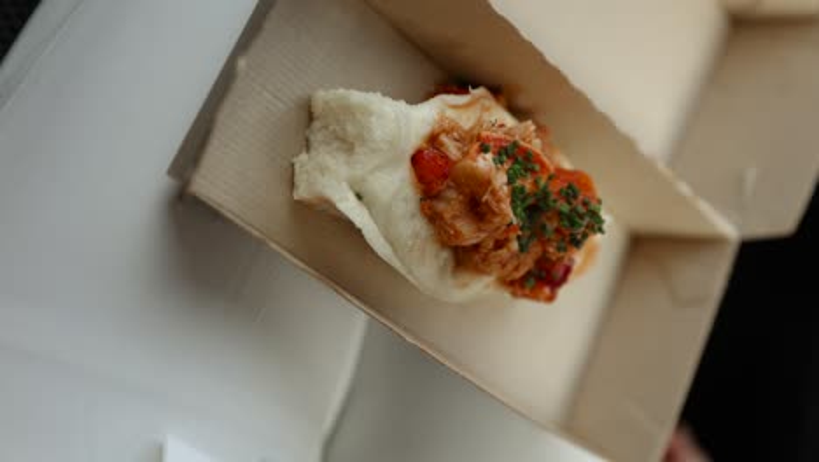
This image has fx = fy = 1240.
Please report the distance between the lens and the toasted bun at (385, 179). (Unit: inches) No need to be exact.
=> 16 inches.
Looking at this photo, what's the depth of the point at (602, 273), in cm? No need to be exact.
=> 52 centimetres.
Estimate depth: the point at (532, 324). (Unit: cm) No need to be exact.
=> 49 centimetres.
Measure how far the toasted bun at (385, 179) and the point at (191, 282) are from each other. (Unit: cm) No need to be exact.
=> 7 centimetres.
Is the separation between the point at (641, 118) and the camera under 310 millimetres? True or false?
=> False.
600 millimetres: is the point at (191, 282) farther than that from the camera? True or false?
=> False.
